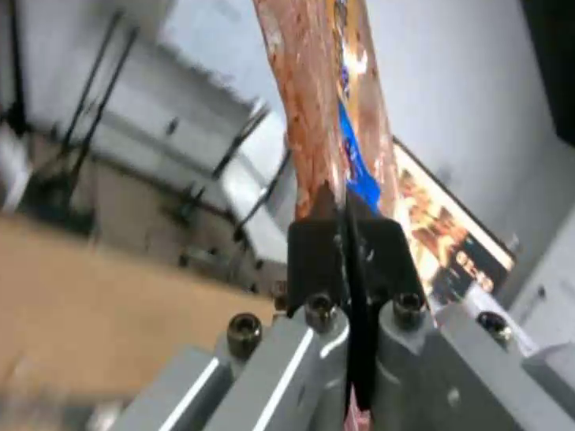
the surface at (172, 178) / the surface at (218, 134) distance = 1.6 feet
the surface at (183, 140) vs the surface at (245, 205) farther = The surface at (183, 140)
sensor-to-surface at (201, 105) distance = 10.2 feet
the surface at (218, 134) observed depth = 10.8 feet
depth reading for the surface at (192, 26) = 8.5 feet
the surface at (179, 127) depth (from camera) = 10.1 feet
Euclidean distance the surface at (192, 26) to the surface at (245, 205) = 3.4 feet
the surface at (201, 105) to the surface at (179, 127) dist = 0.7 feet
